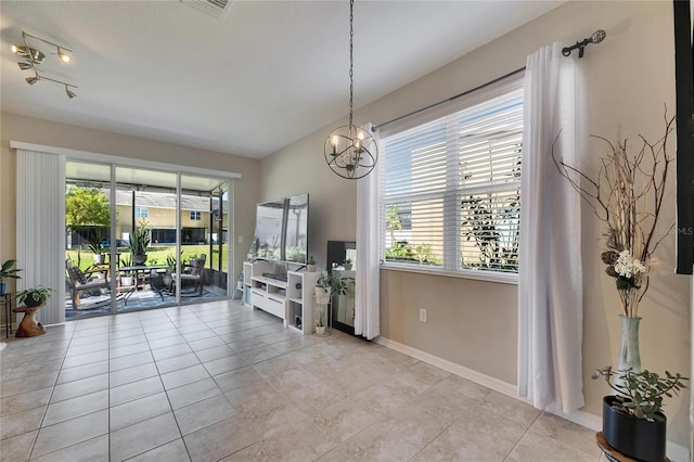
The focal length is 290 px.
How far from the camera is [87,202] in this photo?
442 centimetres

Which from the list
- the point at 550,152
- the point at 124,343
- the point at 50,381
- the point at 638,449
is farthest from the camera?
the point at 124,343

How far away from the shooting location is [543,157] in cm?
194

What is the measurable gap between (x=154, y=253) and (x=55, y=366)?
2.58 meters

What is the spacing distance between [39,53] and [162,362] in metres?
2.91

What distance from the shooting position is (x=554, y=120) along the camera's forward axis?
1.94 m

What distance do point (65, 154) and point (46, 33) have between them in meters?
2.51

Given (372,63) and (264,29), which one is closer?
(264,29)

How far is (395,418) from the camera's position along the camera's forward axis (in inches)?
77.4

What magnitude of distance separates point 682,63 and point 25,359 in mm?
5494

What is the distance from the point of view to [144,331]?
3.73 meters

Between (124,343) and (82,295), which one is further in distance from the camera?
(82,295)

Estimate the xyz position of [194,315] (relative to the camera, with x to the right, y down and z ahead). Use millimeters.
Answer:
(-2362, 1303, 4477)

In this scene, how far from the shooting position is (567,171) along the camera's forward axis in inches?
75.3

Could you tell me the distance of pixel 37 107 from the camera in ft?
11.8

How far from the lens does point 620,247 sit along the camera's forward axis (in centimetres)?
161

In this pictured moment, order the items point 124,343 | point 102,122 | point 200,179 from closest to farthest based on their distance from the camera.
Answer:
point 124,343 < point 102,122 < point 200,179

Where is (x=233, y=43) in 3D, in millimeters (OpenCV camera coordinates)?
(-946, -1561, 2410)

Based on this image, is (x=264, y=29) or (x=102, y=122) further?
(x=102, y=122)

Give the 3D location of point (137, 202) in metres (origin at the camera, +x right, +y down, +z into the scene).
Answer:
(-3.52, -0.48, 4.84)

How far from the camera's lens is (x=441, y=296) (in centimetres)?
271

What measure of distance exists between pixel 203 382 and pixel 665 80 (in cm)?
377

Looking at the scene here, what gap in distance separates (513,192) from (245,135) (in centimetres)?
394
